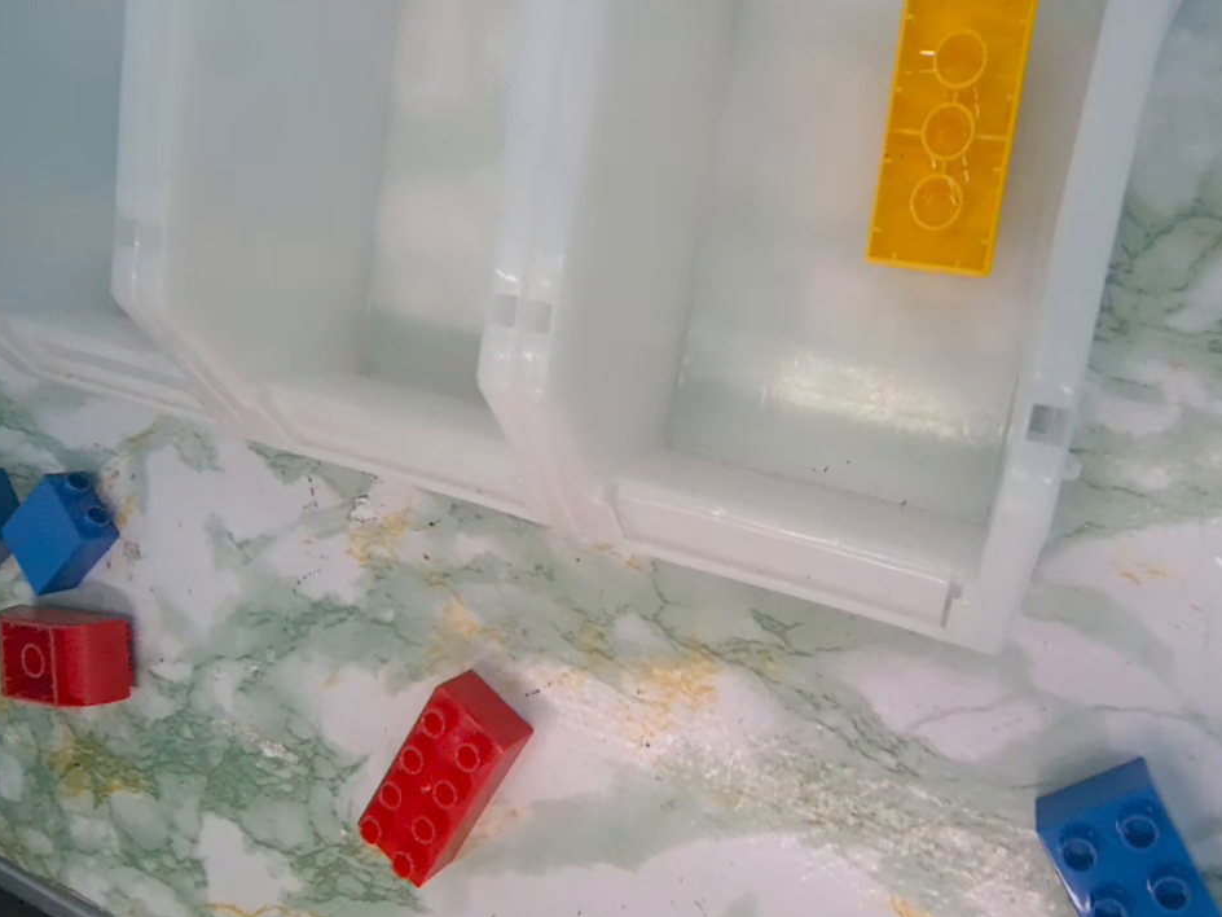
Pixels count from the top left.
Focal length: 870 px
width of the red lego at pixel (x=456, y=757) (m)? 0.035
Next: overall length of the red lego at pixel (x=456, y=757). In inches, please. 2.6
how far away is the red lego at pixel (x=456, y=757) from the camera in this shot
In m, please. 0.287
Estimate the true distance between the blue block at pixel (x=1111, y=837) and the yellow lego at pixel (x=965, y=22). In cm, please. 19.6
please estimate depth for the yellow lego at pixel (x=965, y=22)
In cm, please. 21.3
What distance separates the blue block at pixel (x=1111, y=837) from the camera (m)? 0.225
